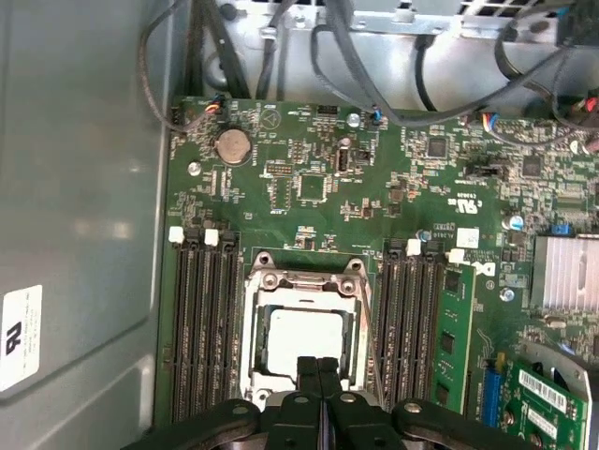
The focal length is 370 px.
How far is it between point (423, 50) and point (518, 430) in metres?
0.223

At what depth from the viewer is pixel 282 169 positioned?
22.6cm

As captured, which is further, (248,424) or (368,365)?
(368,365)

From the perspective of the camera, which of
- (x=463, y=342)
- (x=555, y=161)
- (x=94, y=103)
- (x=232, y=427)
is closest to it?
(x=232, y=427)

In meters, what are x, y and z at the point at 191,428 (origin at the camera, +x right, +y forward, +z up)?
(-0.027, 0.095, -0.051)

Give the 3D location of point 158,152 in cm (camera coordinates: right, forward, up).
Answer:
(-8.2, 21.8, 4.5)

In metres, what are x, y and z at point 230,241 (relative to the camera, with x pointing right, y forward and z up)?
(-0.037, 0.209, -0.007)

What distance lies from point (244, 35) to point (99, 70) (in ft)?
0.391

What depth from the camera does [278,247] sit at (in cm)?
22.6

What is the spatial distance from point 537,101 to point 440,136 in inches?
2.81

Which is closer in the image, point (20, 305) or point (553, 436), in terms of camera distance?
point (20, 305)

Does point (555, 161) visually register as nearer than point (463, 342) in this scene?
No

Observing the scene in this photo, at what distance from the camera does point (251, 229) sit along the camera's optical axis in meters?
0.227

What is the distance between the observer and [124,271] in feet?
0.614

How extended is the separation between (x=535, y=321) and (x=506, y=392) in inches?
1.90

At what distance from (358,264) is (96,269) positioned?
0.141 metres

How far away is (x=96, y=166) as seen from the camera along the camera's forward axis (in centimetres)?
15.5

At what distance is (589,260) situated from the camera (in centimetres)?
21.3

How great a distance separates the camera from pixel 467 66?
0.778ft

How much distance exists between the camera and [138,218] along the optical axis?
0.198 metres

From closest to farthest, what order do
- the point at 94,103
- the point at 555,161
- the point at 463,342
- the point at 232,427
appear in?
1. the point at 232,427
2. the point at 94,103
3. the point at 463,342
4. the point at 555,161

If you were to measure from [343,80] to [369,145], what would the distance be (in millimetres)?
49

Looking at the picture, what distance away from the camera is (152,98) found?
190 mm
